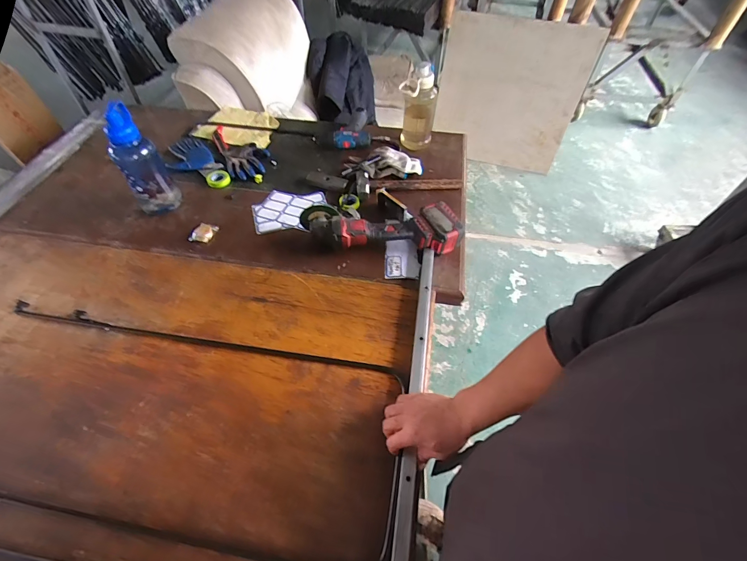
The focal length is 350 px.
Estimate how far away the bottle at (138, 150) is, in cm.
91.7
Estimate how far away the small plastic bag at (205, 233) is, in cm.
93.8
